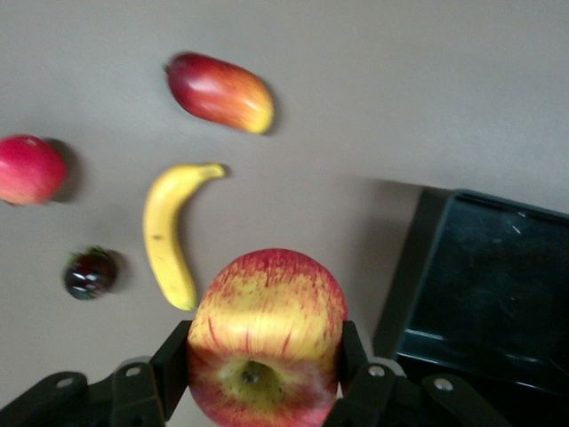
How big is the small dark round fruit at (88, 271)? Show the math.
Real span ≈ 5.9 cm
Endpoints: (81, 252), (98, 296)
Span in pixels = sqrt((98 - 81)^2 + (296 - 252)^2) = 47 px
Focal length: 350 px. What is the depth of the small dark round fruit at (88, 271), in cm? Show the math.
Depth = focal length * real span / span in pixels = 350 * 5.9 / 47 = 43.9 cm
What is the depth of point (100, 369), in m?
0.496
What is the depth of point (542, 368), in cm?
44.2
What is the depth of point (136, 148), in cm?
42.0
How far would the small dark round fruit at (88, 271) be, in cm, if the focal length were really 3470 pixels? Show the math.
Depth = focal length * real span / span in pixels = 3470 * 5.9 / 47 = 435.6 cm
